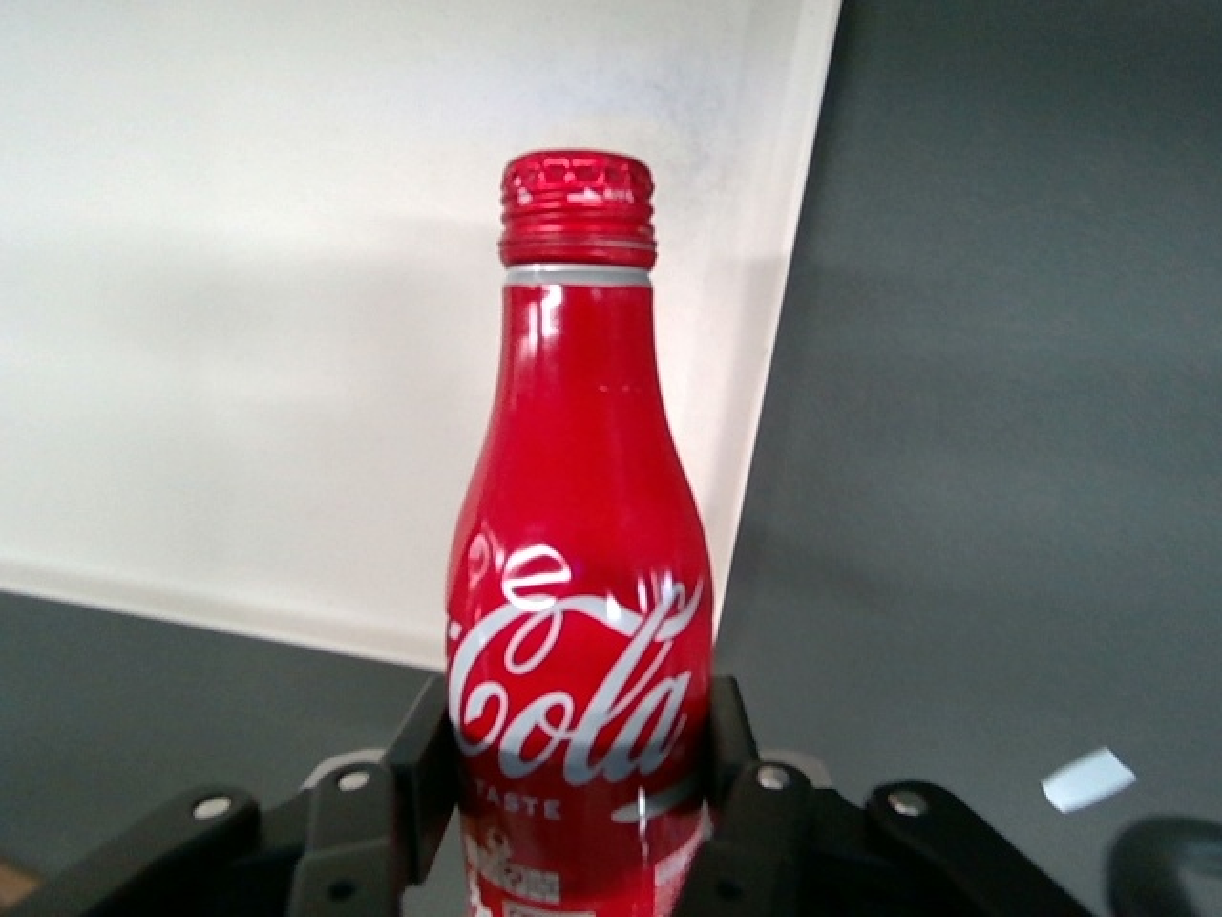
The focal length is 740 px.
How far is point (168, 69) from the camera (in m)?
0.233
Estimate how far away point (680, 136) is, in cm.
22.4
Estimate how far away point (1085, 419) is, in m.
0.237
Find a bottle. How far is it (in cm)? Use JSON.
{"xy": [579, 591], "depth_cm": 11.5}
